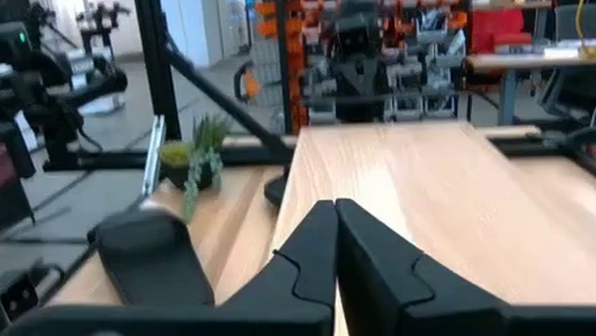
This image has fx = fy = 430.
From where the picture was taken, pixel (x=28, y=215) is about 244 centimetres away.
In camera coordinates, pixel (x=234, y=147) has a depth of 80 centimetres.
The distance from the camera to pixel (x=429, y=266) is 7 centimetres.
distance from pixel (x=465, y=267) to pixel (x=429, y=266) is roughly 19 centimetres
